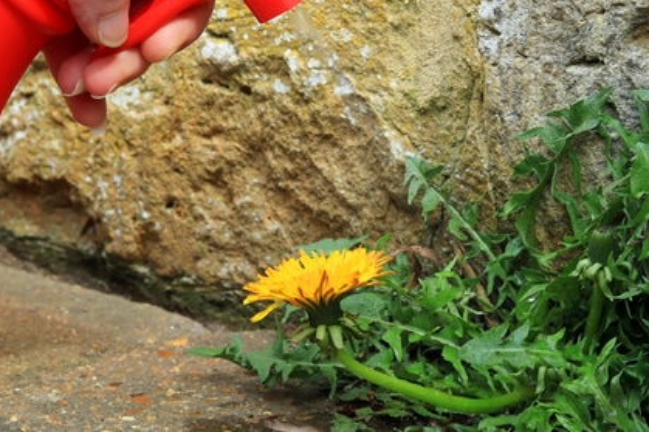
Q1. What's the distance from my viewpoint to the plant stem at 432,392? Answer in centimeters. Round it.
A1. approx. 55 centimetres

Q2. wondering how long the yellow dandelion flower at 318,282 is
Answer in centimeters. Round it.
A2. approx. 4 centimetres

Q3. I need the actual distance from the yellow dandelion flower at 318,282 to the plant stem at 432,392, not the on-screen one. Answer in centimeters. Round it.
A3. approx. 4 centimetres

